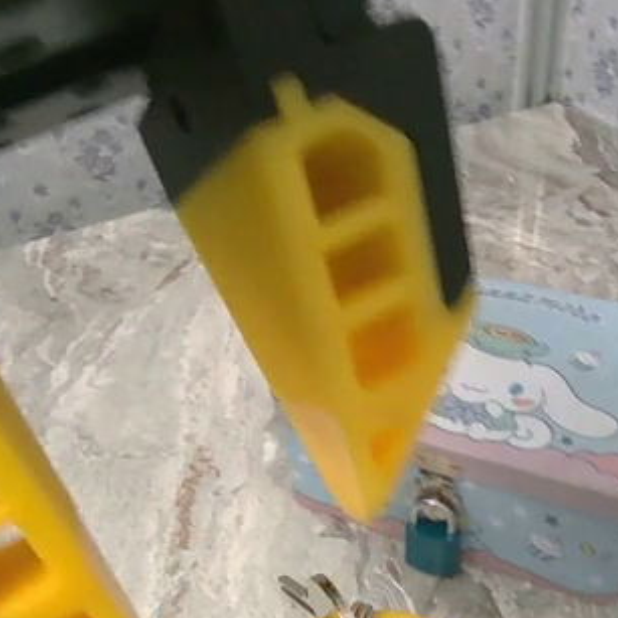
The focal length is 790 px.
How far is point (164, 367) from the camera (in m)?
0.505
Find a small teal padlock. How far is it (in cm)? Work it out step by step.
Position in the image: (431, 530)
Edges: (407, 524), (461, 524)
Apparent size = 461 − 407 = 54 px
Actual size ≈ 2.5 cm
Distance from the camera = focal length × actual size ÷ apparent size = 790 × 2.5 ÷ 54 = 36.6 cm
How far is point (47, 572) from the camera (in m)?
0.094
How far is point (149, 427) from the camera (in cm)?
46.1
